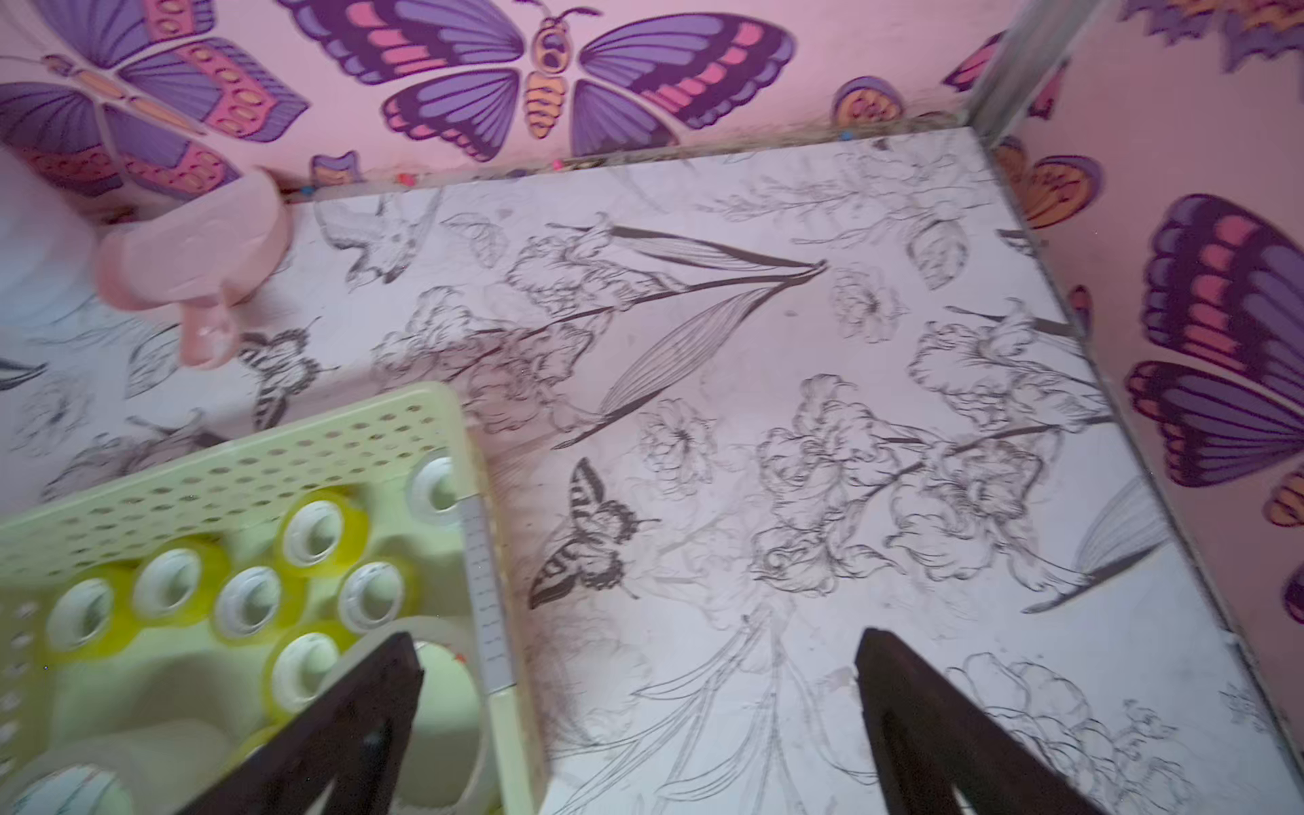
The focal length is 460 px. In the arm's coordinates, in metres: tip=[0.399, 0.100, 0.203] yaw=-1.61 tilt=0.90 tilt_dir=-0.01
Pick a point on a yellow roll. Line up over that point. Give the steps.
Yellow roll: pixel (323, 530)
Spot straight below the gripper: (652, 641)
Error right in the image ≈ -0.215 m
Error up in the image ≈ 0.059 m
Image right, in the arm's axes = (cos(yaw), sin(yaw)) = (cos(-1.61), sin(-1.61)) = (-0.039, -0.999)
Image up, in the arm's axes = (-sin(yaw), cos(yaw)) = (0.999, -0.039)
Move = error right × image right + error up × image up = -0.215 × (-0.039, -0.999) + 0.059 × (0.999, -0.039) = (0.067, 0.212) m
Goal = tip + move = (0.399, 0.100) + (0.067, 0.212) = (0.466, 0.312) m
Distance to move = √(0.067² + 0.212²) = 0.222 m
Lined up to begin with (within 0.02 m)? 0.222 ≥ 0.02, so no
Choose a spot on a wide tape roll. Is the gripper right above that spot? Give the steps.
Wide tape roll: pixel (437, 632)
Spot straight below the gripper: (652, 641)
Error right in the image ≈ -0.109 m
Error up in the image ≈ 0.004 m
Image right, in the arm's axes = (cos(yaw), sin(yaw)) = (cos(-1.61), sin(-1.61)) = (-0.039, -0.999)
Image up, in the arm's axes = (-sin(yaw), cos(yaw)) = (0.999, -0.039)
Move = error right × image right + error up × image up = -0.109 × (-0.039, -0.999) + 0.004 × (0.999, -0.039) = (0.008, 0.109) m
Goal = tip + move = (0.399, 0.100) + (0.008, 0.109) = (0.407, 0.209) m
Distance to move = √(0.008² + 0.109²) = 0.109 m
Lined up (within 0.02 m)? 0.109 ≥ 0.02, so no
